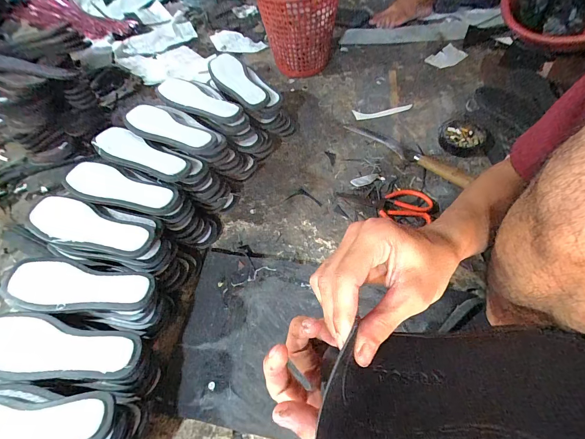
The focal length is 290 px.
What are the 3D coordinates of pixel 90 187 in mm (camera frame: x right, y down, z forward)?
(-375, -59, 540)

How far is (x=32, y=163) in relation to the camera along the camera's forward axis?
2.582 feet

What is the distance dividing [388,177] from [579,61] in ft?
2.121

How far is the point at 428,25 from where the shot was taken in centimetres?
99.9

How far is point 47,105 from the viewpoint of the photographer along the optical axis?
72.4 centimetres

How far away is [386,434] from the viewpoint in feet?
0.557

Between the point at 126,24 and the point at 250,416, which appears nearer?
the point at 250,416

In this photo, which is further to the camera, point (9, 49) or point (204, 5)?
point (204, 5)

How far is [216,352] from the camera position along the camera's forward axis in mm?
525

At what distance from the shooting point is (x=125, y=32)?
119.1 centimetres

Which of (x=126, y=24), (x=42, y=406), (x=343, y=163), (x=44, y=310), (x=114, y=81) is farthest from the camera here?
(x=126, y=24)

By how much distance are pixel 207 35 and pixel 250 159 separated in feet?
2.614

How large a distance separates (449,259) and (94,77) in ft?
4.402

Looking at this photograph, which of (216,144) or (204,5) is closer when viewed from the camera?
(216,144)

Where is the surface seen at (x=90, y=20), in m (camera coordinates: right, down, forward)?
(-0.833, -0.820, 1.202)

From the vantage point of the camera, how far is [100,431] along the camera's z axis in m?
0.379

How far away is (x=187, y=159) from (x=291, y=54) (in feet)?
1.680

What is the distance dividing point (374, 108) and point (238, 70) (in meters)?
0.393

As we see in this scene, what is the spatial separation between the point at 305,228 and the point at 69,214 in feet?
1.501

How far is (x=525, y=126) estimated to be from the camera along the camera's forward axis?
0.687 metres

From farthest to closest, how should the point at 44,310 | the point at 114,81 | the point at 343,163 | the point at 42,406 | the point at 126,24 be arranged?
1. the point at 126,24
2. the point at 114,81
3. the point at 343,163
4. the point at 44,310
5. the point at 42,406

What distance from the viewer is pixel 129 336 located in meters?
0.447

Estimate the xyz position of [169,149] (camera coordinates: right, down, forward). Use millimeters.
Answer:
(-264, -149, 623)
